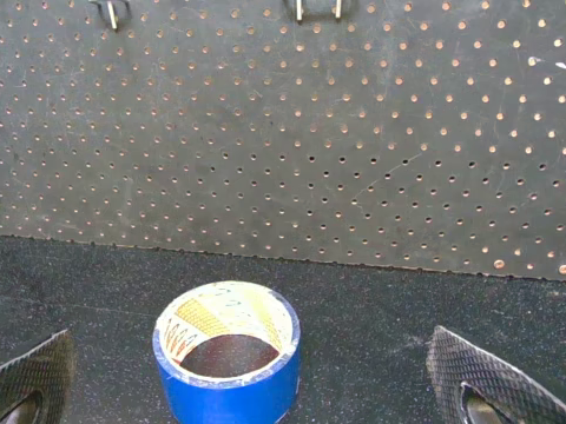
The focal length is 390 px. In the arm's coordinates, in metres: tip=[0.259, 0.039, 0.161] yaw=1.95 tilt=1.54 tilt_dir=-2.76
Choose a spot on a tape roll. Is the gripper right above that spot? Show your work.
Tape roll: at (225, 339)
Going straight down, the gripper lands: below the picture
Offset right in the picture ≈ -0.029 m
Offset up in the picture ≈ 0.140 m
Picture right, in the arm's axes = (cos(yaw), sin(yaw)) = (cos(1.95), sin(1.95)) = (-0.370, 0.929)
Picture up, in the arm's axes = (-sin(yaw), cos(yaw)) = (-0.929, -0.370)
Move = offset right * picture right + offset up * picture up = -0.029 * (-0.370, 0.929) + 0.140 * (-0.929, -0.370) = (-0.119, -0.079) m
Target = tip + move = (0.259, 0.039) + (-0.119, -0.079) = (0.140, -0.040) m
Length of the move = sqrt((-0.119)^2 + (-0.079)^2) = 0.143 m
Lined up (within 0.02 m)? 0.143 >= 0.02, so no
